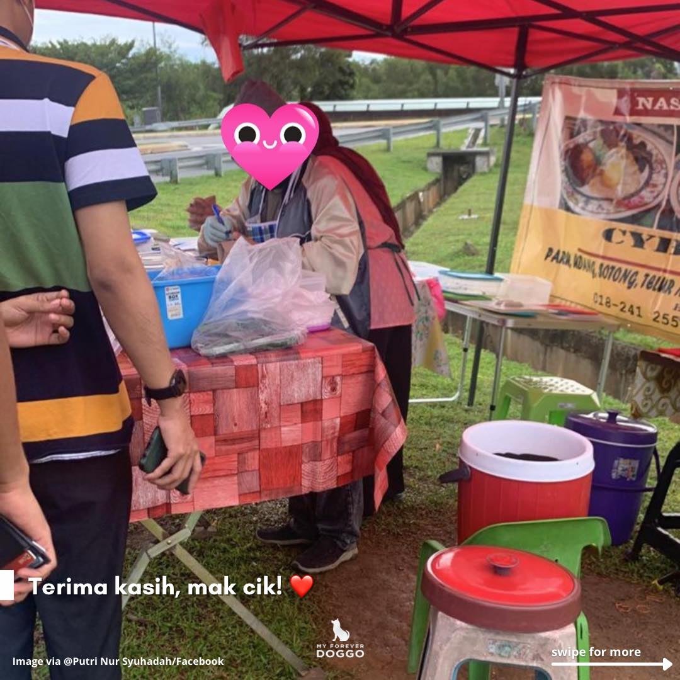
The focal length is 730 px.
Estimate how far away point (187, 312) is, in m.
1.765
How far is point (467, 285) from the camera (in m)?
4.043
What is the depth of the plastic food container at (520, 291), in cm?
404.3
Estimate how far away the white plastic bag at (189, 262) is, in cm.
191.2
